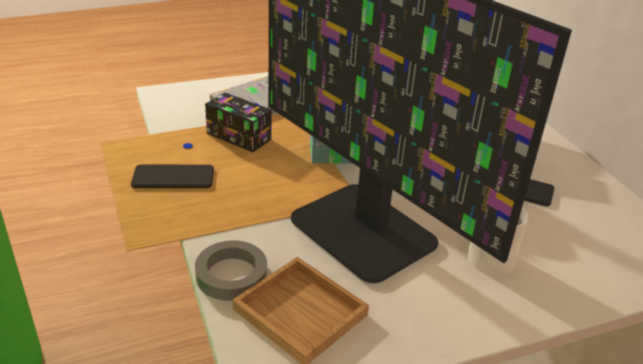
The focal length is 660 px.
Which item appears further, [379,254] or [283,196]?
[283,196]

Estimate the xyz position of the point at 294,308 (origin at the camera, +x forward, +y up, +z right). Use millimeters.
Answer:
(971, -187, -40)

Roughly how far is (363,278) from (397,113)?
26.4 cm

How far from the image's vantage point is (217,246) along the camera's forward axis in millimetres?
1043

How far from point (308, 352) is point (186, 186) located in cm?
45.0

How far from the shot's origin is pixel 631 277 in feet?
3.50

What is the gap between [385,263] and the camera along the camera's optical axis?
1.05 metres

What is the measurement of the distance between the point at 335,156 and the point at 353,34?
1.191ft

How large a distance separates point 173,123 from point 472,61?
771 millimetres

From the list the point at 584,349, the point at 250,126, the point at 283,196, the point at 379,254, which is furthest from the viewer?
the point at 584,349

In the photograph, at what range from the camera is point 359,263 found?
104.5 centimetres

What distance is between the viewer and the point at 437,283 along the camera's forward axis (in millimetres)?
1032

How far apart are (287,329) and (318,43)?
443 millimetres

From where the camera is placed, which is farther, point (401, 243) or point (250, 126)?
point (250, 126)

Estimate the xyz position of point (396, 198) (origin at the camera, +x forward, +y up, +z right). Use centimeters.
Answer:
(121.4, -3.0, 13.8)

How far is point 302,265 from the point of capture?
1.02m

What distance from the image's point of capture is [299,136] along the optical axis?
4.503 feet

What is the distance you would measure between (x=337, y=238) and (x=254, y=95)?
50.9 cm

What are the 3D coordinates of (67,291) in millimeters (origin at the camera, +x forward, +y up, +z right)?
(2059, -344, -796)

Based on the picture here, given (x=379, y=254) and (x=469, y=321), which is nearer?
(x=469, y=321)

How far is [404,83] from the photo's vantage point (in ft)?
3.01

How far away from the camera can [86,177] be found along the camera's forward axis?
2566 millimetres

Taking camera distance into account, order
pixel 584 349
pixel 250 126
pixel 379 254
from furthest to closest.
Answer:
pixel 584 349
pixel 250 126
pixel 379 254
